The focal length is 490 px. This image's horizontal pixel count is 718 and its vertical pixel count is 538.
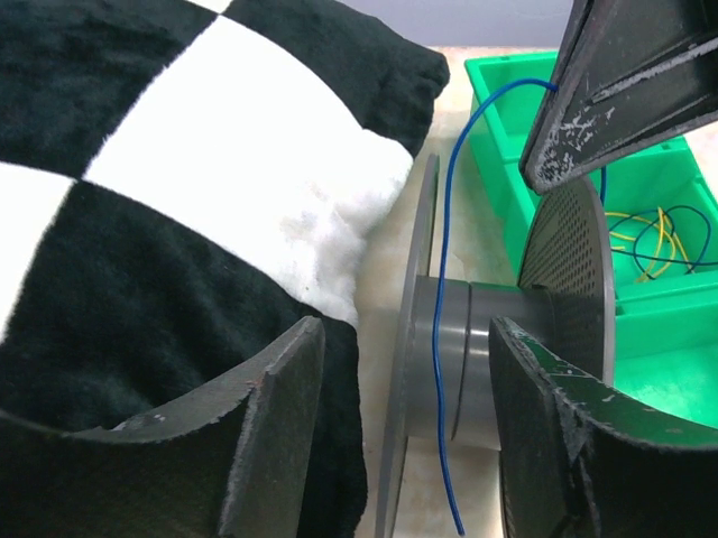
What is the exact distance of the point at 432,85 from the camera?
369mm

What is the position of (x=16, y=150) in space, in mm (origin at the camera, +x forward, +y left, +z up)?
(197, 130, 45)

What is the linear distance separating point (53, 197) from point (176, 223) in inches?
1.68

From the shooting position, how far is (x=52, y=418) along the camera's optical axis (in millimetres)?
160

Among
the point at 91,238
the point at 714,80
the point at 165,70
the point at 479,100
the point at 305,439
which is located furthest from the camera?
the point at 479,100

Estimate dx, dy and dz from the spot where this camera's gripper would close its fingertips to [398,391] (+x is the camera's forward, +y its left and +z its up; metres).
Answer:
(0.006, 0.002, -0.020)

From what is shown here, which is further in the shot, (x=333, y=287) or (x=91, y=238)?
(x=333, y=287)

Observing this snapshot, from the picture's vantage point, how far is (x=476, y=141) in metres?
0.428

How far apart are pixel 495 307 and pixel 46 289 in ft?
0.580

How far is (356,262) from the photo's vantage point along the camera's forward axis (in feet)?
0.996

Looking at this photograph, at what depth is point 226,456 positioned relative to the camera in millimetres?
73

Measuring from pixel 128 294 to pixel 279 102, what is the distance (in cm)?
14.5

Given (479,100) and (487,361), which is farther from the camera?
(479,100)

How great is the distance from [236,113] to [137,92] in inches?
1.81

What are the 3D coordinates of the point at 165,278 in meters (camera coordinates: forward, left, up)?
(0.196, 0.074, -0.004)

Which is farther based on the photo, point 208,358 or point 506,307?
point 506,307

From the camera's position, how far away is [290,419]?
0.359ft

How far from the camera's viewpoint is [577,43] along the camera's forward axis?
0.527 ft

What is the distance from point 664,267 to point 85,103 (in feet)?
1.293

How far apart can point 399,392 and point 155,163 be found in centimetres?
14.4

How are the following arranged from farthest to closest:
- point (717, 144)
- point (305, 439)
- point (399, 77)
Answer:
point (717, 144)
point (399, 77)
point (305, 439)

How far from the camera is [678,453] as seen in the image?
0.144ft

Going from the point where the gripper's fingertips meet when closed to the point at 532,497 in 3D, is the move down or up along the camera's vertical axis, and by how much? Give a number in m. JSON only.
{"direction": "down", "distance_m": 0.028}

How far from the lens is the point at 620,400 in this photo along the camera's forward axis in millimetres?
82

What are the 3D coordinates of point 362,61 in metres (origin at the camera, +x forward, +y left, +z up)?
(0.336, -0.003, 0.144)

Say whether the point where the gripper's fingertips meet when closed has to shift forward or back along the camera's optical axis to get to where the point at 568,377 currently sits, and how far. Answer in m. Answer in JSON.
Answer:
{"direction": "back", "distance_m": 0.054}

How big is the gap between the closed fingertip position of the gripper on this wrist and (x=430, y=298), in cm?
7.9
